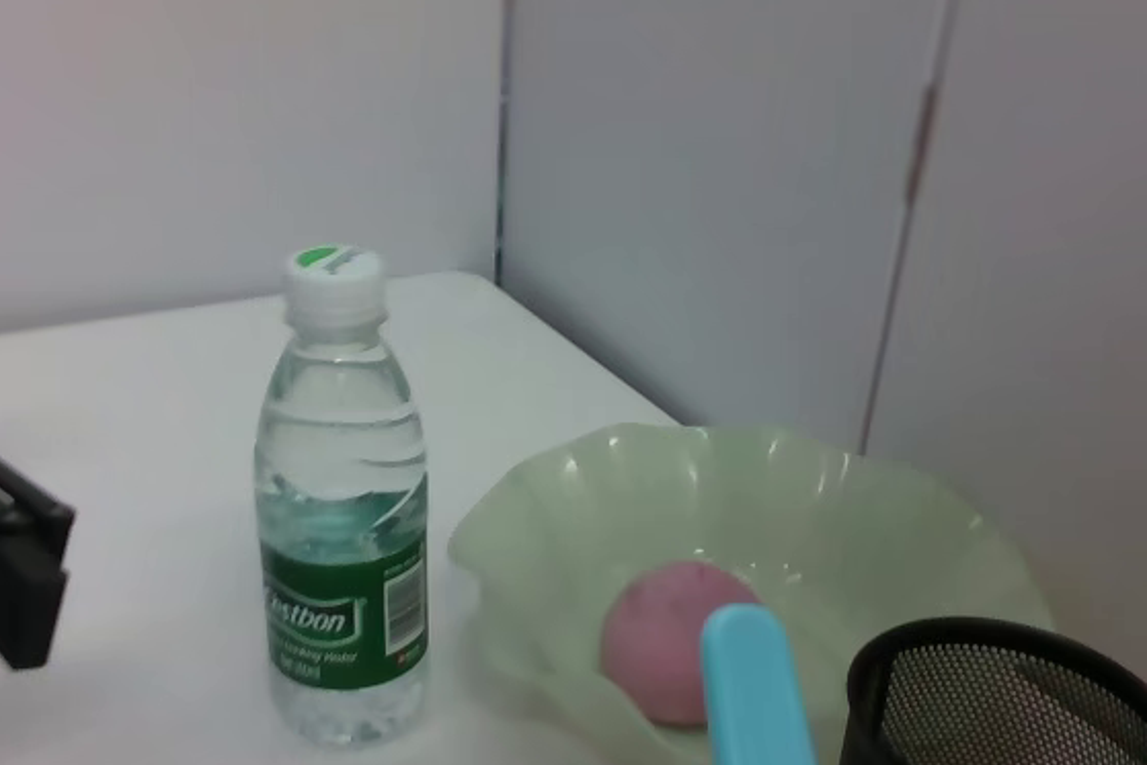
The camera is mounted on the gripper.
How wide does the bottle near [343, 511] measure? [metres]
0.058 m

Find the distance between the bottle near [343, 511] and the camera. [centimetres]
40.8 cm

